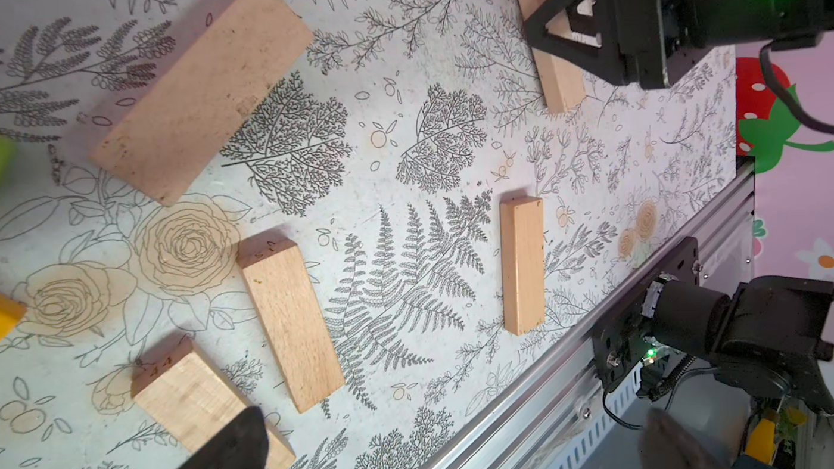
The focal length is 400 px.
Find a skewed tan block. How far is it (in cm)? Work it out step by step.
Position in the image: (164, 143)
Opposite edges: (128, 182), (287, 6)
Apparent span = √((287 − 128)² + (182 − 6)²) = 237 px
Physical span ≈ 8.7 cm
Depth = focal length × physical span / apparent span = 400 × 8.7 / 237 = 14.7 cm
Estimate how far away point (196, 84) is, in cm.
15.1
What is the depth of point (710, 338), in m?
0.357
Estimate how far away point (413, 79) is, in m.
0.223
